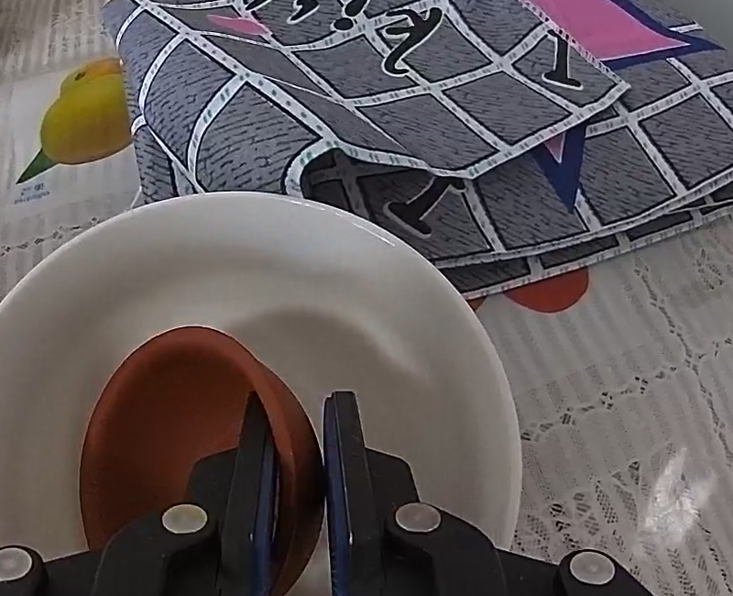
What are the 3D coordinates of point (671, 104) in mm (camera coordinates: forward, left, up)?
(196, -126, 75)

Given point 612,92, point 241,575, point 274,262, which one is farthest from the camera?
point 612,92

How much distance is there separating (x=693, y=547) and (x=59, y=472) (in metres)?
0.18

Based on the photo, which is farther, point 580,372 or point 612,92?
point 612,92

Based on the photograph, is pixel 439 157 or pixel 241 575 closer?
pixel 241 575

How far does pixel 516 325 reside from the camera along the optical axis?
18.3cm

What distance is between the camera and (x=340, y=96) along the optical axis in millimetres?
178

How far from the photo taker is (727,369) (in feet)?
0.58

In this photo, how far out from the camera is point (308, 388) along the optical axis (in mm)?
140

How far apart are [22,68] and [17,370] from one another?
0.23 meters

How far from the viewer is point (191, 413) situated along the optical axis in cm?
12.0

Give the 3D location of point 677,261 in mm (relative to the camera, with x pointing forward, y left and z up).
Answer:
(198, -123, 12)

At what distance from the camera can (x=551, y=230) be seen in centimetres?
18.3

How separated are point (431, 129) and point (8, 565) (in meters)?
0.17

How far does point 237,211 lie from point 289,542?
7.5 cm

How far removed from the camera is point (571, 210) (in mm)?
187

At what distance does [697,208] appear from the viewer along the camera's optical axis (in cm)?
19.6

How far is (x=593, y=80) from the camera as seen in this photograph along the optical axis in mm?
204

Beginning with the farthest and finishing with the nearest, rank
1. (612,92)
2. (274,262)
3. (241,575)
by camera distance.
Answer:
(612,92)
(274,262)
(241,575)

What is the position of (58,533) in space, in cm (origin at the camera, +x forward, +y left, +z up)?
(10.9, 7.0, -5.6)

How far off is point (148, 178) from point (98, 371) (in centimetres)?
7.9

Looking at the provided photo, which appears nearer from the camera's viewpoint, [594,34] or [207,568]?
[207,568]

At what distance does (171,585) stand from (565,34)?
0.24 m
